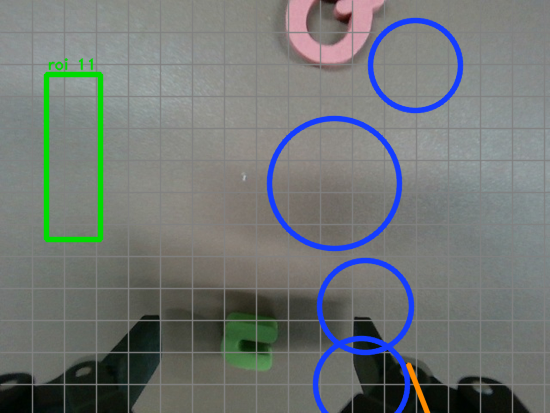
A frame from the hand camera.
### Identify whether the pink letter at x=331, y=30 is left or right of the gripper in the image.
Right

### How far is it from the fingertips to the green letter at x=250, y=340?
0.015 m

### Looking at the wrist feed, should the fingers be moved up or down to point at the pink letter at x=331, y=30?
Up

